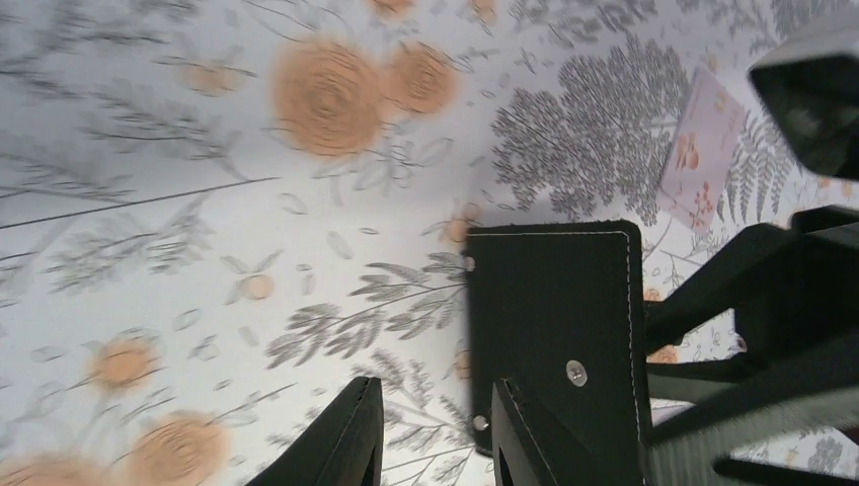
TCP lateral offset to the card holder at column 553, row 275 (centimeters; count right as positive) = 4
